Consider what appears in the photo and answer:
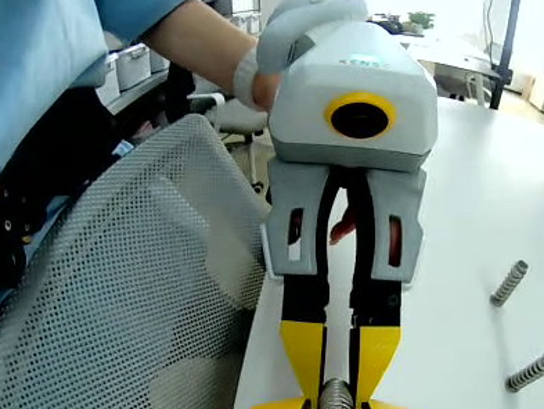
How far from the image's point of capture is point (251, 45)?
226mm

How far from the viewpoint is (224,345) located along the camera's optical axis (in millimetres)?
256

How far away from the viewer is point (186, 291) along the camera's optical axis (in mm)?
254

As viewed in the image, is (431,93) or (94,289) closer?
(431,93)

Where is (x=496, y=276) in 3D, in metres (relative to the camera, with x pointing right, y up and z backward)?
(0.232, -0.067, -0.234)

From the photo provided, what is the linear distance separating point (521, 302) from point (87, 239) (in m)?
0.396

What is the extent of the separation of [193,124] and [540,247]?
42.6 cm

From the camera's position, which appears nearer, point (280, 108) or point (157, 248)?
point (280, 108)

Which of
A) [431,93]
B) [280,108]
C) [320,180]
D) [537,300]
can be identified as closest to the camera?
[431,93]

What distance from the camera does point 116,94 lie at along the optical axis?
136.1 cm

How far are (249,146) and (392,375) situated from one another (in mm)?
2136

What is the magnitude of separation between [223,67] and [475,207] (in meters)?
0.341

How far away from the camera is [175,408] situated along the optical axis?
0.608ft

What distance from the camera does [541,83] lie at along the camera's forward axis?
2564 mm

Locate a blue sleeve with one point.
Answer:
(0, 60)

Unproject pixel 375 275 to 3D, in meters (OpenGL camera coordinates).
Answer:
(0.050, -0.034, -0.132)

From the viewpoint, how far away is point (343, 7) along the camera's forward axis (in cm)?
10.9

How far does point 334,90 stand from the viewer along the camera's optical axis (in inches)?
3.97
